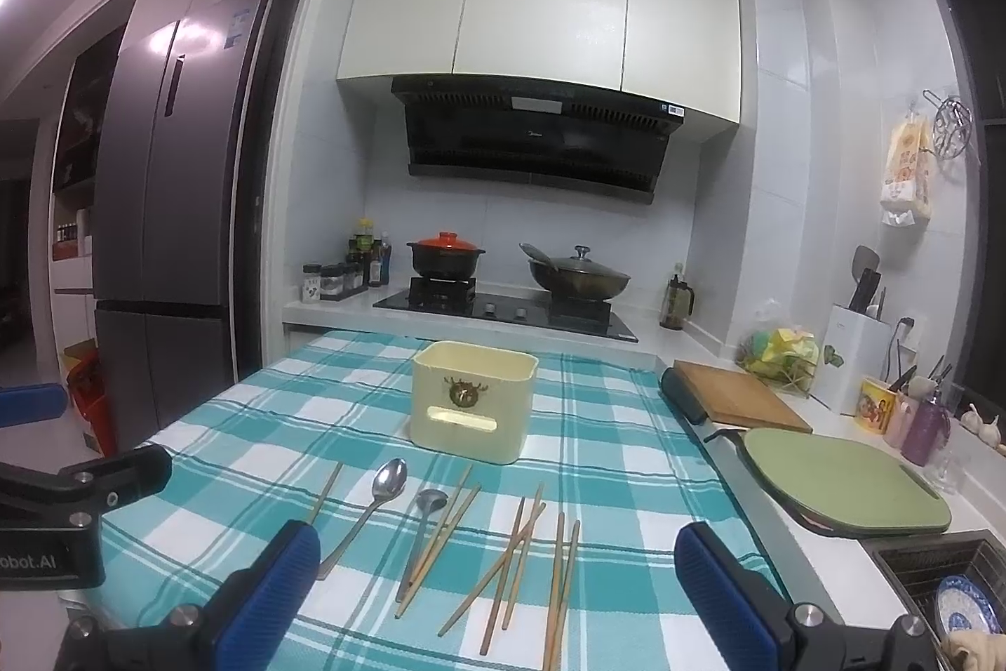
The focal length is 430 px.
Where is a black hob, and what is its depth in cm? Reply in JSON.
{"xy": [441, 297], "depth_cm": 129.2}
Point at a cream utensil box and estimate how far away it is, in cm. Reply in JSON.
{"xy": [473, 395], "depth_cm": 55.2}
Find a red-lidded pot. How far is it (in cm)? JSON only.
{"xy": [445, 256], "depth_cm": 123.9}
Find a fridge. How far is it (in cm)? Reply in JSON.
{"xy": [161, 227], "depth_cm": 99.0}
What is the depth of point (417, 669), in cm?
27.2
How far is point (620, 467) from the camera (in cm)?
60.6
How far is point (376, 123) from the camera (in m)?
1.391
